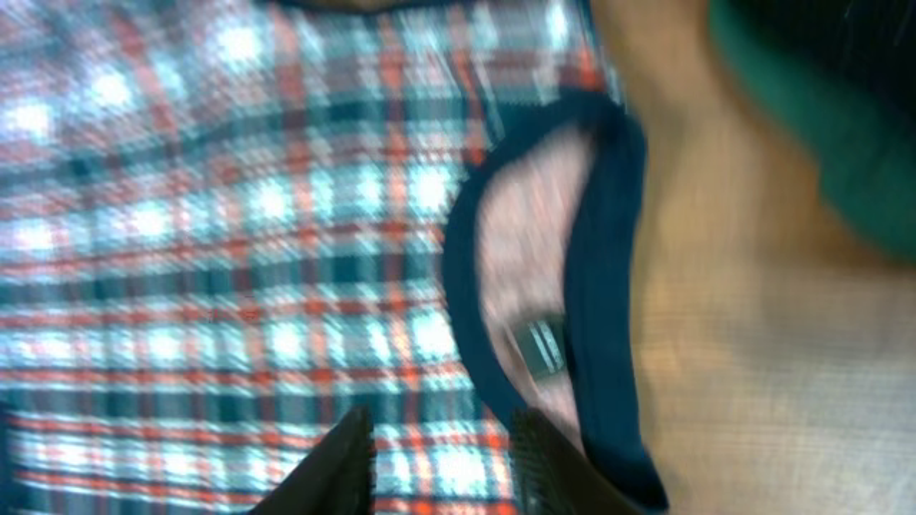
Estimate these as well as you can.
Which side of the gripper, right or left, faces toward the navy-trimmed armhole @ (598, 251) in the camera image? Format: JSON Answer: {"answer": "right"}
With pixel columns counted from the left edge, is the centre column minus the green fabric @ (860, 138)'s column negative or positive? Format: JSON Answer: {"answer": "negative"}
